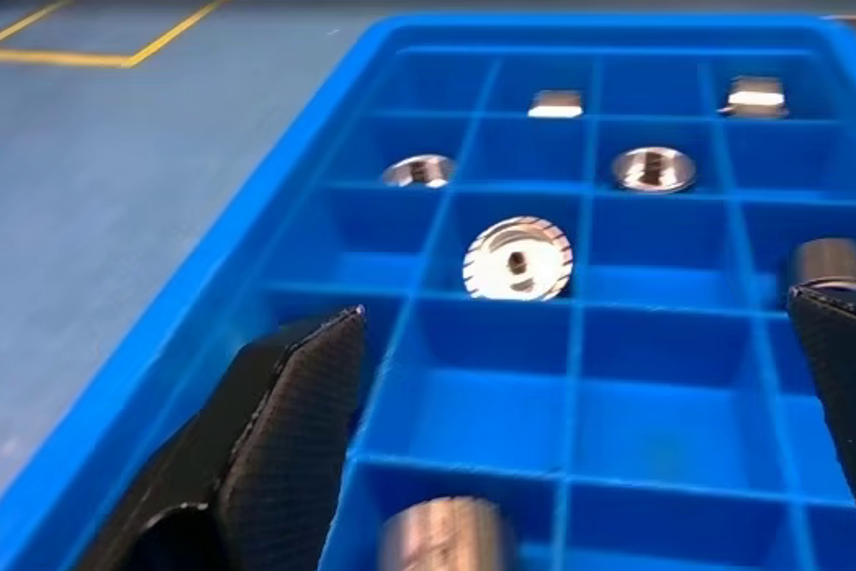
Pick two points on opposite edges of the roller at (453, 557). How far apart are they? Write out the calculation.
Real size ≈ 3.2 cm
Opposite edges: (380, 557), (513, 557)
Apparent size = 513 - 380 = 133 px
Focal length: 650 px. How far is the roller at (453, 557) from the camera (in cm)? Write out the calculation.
Distance = focal length * real size / apparent size = 650 * 3.2 / 133 = 15.6 cm
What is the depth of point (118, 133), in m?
0.425
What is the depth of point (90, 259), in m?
0.328
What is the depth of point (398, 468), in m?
0.166
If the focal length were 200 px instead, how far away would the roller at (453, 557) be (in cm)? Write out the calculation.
Distance = focal length * real size / apparent size = 200 * 3.2 / 133 = 4.8 cm
